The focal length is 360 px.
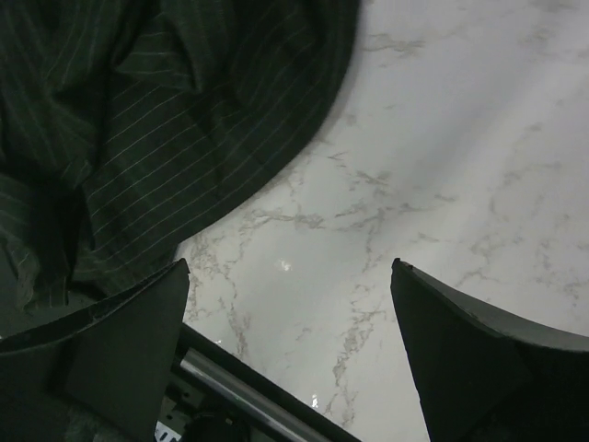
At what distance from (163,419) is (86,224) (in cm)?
23.2

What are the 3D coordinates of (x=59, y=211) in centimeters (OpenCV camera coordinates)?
(-18.3, -0.8, 28.0)

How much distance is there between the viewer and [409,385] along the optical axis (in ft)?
1.07

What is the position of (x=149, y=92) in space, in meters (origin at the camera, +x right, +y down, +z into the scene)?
(-0.100, -0.090, 0.249)

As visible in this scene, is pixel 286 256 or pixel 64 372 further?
pixel 286 256

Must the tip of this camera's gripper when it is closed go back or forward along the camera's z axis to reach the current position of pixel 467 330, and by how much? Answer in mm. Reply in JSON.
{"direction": "back", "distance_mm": 63}

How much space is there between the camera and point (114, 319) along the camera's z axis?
89 mm

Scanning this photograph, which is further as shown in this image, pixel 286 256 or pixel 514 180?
pixel 286 256

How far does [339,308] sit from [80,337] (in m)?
0.26

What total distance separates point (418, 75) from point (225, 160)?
0.15 m

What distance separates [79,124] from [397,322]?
0.29 m

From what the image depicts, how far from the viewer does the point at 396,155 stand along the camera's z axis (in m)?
0.26

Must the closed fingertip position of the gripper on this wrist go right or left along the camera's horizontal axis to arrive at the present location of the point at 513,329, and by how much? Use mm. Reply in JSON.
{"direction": "right", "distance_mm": 51}

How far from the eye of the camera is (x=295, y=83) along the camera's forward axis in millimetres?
249

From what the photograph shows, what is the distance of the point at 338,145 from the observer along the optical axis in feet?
0.88

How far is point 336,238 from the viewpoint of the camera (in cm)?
29.3

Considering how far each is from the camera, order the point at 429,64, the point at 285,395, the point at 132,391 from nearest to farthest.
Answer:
the point at 132,391
the point at 429,64
the point at 285,395

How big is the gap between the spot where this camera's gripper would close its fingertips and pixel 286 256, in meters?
0.16

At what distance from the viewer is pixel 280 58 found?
24.3cm

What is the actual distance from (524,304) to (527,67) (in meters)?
0.18

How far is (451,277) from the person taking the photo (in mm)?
286

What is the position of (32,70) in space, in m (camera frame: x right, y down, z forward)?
(-0.174, -0.101, 0.238)

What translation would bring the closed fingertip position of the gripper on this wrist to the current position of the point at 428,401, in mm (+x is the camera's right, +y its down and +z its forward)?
(44, 35, -38)

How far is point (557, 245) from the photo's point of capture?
26.5 centimetres

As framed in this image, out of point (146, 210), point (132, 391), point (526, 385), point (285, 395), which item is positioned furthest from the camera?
point (285, 395)

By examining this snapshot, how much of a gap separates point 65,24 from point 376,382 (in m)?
0.36

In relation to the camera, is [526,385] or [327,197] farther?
[327,197]
